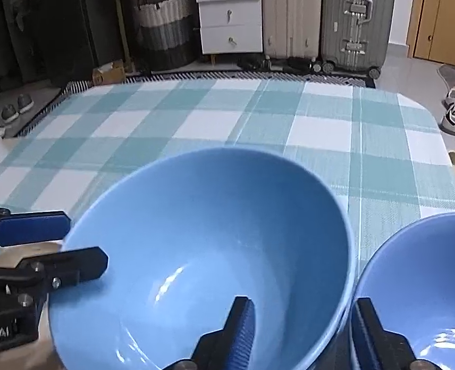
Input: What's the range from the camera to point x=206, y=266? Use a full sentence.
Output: Seen from the camera, point x=206, y=266 lies at a depth of 9.6 in.
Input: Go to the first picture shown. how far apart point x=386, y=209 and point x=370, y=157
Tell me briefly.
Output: Straight-line distance, point x=386, y=209 to point x=370, y=157: 3.7 in.
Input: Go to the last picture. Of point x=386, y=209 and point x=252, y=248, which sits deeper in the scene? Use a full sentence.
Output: Between point x=386, y=209 and point x=252, y=248, the one lying at greater depth is point x=386, y=209.
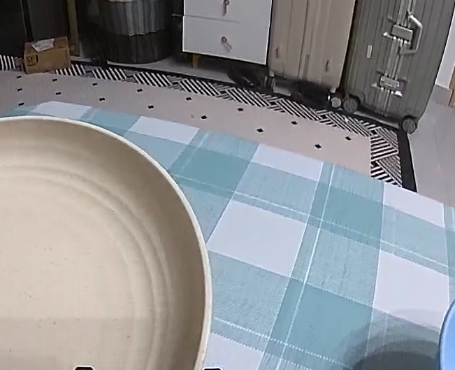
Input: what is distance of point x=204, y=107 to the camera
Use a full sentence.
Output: As far as I can tell, point x=204, y=107 is 68.0 in from the camera.
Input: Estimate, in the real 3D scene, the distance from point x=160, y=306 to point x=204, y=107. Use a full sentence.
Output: distance from point x=160, y=306 to point x=204, y=107 is roughly 63.6 in
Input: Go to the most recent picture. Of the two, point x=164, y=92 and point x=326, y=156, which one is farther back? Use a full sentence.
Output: Between point x=164, y=92 and point x=326, y=156, the greater distance from the camera belongs to point x=164, y=92.
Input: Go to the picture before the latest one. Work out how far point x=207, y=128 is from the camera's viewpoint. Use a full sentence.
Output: The depth of point x=207, y=128 is 18.8 in.
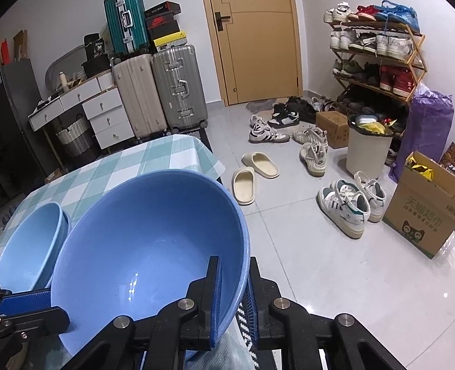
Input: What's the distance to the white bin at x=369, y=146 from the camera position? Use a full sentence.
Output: The white bin at x=369, y=146 sits 37.0 in from the camera.
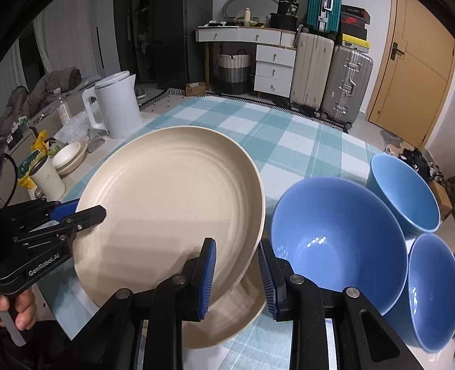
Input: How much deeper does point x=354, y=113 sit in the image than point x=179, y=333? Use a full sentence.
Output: Seen from the camera, point x=354, y=113 lies further off than point x=179, y=333 by about 55.7 in.
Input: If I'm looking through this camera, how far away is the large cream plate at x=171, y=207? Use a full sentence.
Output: The large cream plate at x=171, y=207 has a depth from the camera of 7.3 in.
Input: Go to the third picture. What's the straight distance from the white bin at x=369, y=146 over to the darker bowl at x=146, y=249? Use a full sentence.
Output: The 3D distance between the white bin at x=369, y=146 and the darker bowl at x=146, y=249 comes to 45.8 in.
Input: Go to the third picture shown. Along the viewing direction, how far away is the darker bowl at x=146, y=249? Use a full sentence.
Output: The range from the camera to the darker bowl at x=146, y=249 is 8.3 in.
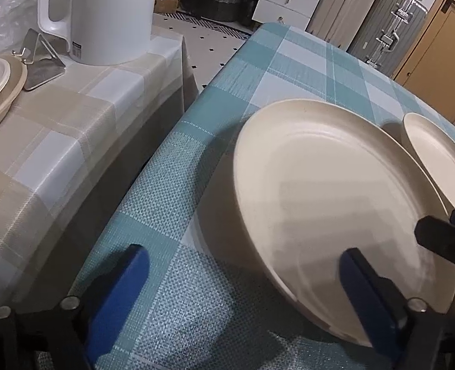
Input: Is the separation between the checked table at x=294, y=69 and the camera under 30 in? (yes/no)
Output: Yes.
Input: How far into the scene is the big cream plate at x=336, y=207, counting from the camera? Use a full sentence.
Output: From the lens, the big cream plate at x=336, y=207 is about 8.1 in away.
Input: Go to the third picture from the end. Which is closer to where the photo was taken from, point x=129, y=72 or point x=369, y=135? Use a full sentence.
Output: Of point x=129, y=72 and point x=369, y=135, the one in front from the camera's view is point x=369, y=135.
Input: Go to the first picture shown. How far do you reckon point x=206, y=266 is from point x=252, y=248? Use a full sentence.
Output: The estimated distance from point x=252, y=248 to point x=206, y=266 is 1.5 in.
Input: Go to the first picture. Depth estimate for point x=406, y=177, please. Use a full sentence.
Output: The distance between the camera and point x=406, y=177 comes out to 13.6 in.
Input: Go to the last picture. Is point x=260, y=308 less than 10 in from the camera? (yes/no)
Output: Yes.
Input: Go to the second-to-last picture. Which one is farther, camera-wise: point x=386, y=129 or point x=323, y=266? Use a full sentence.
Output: Comparing how far point x=386, y=129 and point x=323, y=266 are from the camera, the farther is point x=386, y=129.
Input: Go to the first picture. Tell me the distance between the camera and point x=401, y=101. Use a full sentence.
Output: The camera sees point x=401, y=101 at a depth of 19.4 in.
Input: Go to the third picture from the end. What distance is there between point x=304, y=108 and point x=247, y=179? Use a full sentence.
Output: The direct distance between point x=304, y=108 and point x=247, y=179 works out to 42.0 in.
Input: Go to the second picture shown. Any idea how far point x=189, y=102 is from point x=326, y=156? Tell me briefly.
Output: Straight-line distance, point x=189, y=102 to point x=326, y=156: 23.7 in.
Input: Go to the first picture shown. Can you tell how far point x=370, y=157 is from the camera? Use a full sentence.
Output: The distance from the camera to point x=370, y=157 is 15.0 in.
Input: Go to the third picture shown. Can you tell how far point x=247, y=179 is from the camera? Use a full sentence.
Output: Seen from the camera, point x=247, y=179 lies at a depth of 46.1 in.
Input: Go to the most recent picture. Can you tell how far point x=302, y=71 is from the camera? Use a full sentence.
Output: Looking through the camera, point x=302, y=71 is about 14.5 in away.
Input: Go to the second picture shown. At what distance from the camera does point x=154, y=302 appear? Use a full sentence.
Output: The estimated depth of point x=154, y=302 from the camera is 6.2 in.
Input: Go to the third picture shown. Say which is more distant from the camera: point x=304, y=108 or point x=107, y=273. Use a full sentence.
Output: Of point x=304, y=108 and point x=107, y=273, the more remote from the camera is point x=304, y=108.
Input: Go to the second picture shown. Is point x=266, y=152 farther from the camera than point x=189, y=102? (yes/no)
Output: No.
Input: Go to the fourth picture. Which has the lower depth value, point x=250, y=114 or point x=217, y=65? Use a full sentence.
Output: In the depth comparison of point x=250, y=114 and point x=217, y=65, the closer one is point x=250, y=114.
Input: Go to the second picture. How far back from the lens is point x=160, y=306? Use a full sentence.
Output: From the lens, point x=160, y=306 is about 6.1 in away.
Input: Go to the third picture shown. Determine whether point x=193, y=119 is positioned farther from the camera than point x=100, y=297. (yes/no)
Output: Yes.
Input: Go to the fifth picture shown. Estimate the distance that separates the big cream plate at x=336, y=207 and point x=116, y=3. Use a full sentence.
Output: The straight-line distance between the big cream plate at x=336, y=207 and point x=116, y=3 is 17.2 in.
